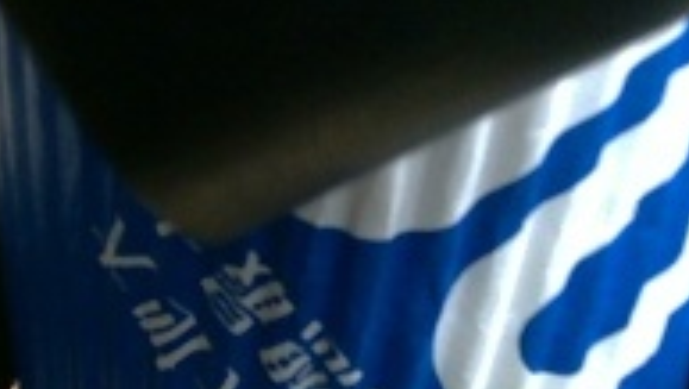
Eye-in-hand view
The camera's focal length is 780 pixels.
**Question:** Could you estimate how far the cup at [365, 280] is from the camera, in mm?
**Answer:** 51 mm

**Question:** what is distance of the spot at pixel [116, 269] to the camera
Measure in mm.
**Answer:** 55 mm

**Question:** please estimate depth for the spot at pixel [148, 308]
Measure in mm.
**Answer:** 55 mm

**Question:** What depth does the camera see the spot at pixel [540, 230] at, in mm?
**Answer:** 52 mm

